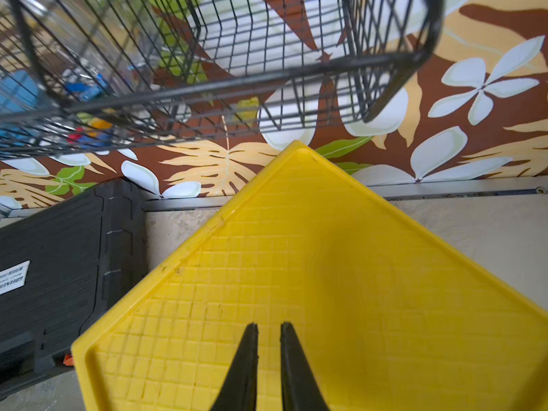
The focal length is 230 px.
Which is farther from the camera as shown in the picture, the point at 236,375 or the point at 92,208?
the point at 92,208

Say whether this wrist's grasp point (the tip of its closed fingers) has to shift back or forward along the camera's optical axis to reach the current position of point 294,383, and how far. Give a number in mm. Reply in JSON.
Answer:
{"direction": "back", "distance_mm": 31}

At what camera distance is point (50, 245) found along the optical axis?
377 millimetres

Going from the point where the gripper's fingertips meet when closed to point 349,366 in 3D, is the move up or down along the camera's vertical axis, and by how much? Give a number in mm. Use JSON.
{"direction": "down", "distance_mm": 20}

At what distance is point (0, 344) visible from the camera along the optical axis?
314 mm

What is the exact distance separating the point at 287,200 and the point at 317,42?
165mm

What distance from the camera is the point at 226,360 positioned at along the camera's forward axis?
0.122 metres

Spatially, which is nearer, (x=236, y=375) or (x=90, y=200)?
(x=236, y=375)

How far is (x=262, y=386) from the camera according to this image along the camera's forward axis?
11.4cm

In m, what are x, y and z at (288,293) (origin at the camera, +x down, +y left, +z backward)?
(0.046, -0.008, -0.131)

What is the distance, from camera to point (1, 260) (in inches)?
15.08

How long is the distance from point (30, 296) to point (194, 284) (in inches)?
15.20

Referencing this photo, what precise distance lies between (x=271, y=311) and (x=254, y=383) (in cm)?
5.5

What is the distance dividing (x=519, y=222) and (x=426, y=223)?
0.386 ft

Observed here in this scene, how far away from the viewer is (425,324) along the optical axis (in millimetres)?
109

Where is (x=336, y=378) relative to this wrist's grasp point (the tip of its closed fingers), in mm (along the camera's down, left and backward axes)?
(25, -32, -14)

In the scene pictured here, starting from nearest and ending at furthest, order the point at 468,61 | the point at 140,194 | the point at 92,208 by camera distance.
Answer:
the point at 468,61 → the point at 92,208 → the point at 140,194

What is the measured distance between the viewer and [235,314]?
13.1cm

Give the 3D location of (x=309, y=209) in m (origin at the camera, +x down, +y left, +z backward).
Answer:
(0.003, -0.023, -0.150)

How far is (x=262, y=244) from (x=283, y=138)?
22.3 centimetres

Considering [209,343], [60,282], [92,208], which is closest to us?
[209,343]

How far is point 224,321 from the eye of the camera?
13.0cm

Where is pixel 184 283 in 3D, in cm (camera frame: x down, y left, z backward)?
(4.7, 5.8, -14.7)

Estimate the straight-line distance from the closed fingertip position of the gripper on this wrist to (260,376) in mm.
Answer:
37

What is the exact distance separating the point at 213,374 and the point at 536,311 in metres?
0.151

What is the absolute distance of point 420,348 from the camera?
10.6 centimetres

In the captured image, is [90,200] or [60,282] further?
[90,200]
